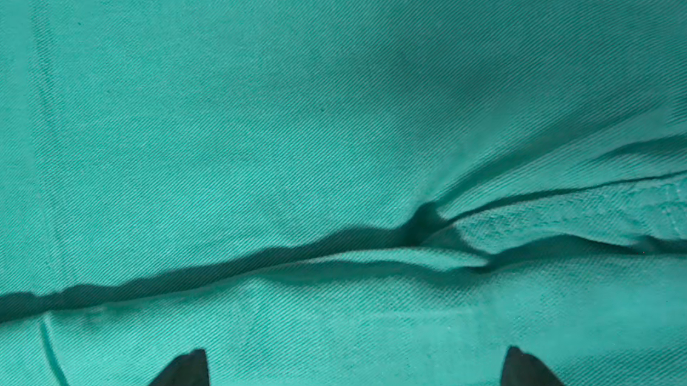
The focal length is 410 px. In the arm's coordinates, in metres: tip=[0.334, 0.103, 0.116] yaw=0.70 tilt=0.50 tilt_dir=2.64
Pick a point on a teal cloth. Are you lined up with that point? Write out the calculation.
Teal cloth: at (454, 62)
Going straight down, the gripper lands at: (389, 255)
Gap right in the picture ≈ 0.028 m
Gap up in the picture ≈ 0.082 m
Picture right, in the arm's axes = (cos(yaw), sin(yaw)) = (cos(0.70), sin(0.70)) = (0.765, 0.644)
Picture up, in the arm's axes = (-sin(yaw), cos(yaw)) = (-0.644, 0.765)
Move = gap right × picture right + gap up × picture up = 0.028 × (0.765, 0.644) + 0.082 × (-0.644, 0.765) = (-0.031, 0.081) m
Target = tip + move = (0.334, 0.103) + (-0.031, 0.081) = (0.303, 0.184) m
Distance to move = √((-0.031)² + 0.081²) = 0.087 m
Lined up (within 0.02 m)? 0.087 ≥ 0.02, so no
